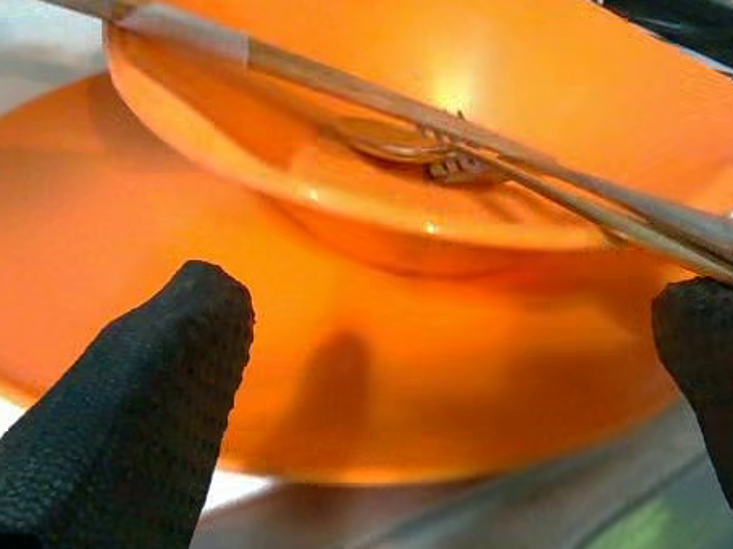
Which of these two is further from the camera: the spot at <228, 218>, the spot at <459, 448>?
the spot at <228, 218>
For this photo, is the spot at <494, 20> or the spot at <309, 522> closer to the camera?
the spot at <309, 522>
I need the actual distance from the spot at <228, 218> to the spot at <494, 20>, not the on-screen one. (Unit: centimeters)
13.8 centimetres
